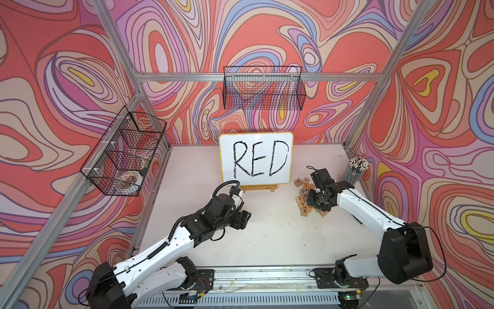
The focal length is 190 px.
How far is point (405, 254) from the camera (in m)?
0.422
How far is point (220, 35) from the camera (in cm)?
80.3
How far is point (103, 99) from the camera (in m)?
0.729
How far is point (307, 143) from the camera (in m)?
1.254
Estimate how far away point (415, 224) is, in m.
0.447
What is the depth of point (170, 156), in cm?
117.7
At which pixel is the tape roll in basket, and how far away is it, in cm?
(135, 177), 73.7 cm
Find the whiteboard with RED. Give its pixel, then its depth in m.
(247, 159), 0.914 m
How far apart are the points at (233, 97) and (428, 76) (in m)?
0.816
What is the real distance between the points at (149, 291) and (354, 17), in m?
1.183
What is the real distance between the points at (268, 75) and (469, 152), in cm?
75.9
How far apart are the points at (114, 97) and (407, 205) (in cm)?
130.3
